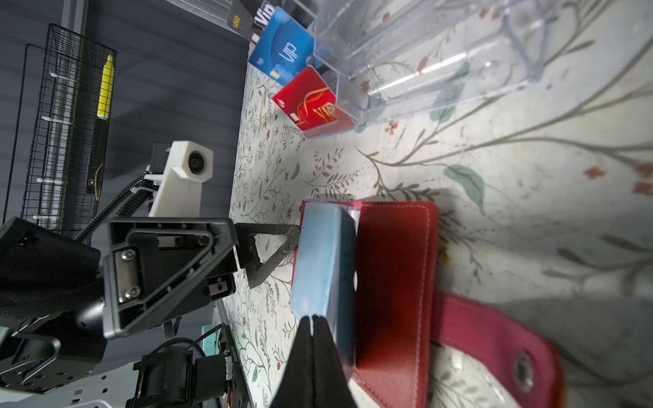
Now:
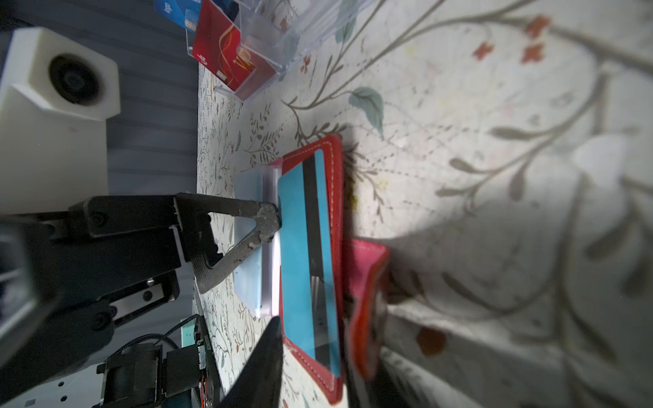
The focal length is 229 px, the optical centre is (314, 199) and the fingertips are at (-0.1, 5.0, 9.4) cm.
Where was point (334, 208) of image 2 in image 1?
[428, 264]
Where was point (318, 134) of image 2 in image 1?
[403, 190]
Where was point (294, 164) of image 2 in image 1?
[377, 213]
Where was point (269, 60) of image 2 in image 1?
[352, 117]
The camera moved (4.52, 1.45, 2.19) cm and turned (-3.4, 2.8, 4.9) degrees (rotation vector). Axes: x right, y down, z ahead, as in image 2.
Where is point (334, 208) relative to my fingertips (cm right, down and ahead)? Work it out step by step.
Same point in image 1: (428, 264)
Lens distortion: small
Corrected for the turn = (428, 264) rotated by (3.4, -2.8, -4.9) degrees = (417, 239)
Shift in x = 417 - 334 = 83 px
Pixels from centre = 417 - 314 = 103 px
Depth = (focal length * move right - pixels from centre * move ahead) / shift = (229 * 4.52 - 103 * 2.19) / 83 = (1035.08 - 225.57) / 83 = 809.51 / 83 = 9.8 cm
Right of the camera = (x - centre x) * depth / focal length = (334 - 314) * 9.8 / 229 = 0.9 cm
Down from the camera = (y - centre y) * depth / focal length = (208 - 199) * 9.8 / 229 = 0.4 cm
Offset = (right, down, depth) - fingertips = (0.9, 0.4, 9.8) - (-0.1, 5.0, 9.4) = (1.0, -4.6, 0.4) cm
Between the fingers? no
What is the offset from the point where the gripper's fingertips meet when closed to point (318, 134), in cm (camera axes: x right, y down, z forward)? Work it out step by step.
Same point in image 1: (403, 190)
Lens distortion: small
Corrected for the turn = (403, 190) rotated by (3.4, -2.8, -4.9) degrees = (389, 170)
Shift in x = 389 - 318 = 71 px
Pixels from centre = 389 - 314 = 75 px
Depth = (focal length * move right - pixels from centre * move ahead) / shift = (229 * 4.52 - 75 * 2.19) / 71 = (1035.08 - 164.25) / 71 = 870.83 / 71 = 12.3 cm
Right of the camera ~ 0.2 cm
Down from the camera ~ -3.3 cm
Offset = (right, down, depth) - fingertips = (0.2, -3.3, 12.3) - (-0.1, 5.0, 9.4) = (0.3, -8.3, 2.9) cm
Between the fingers? no
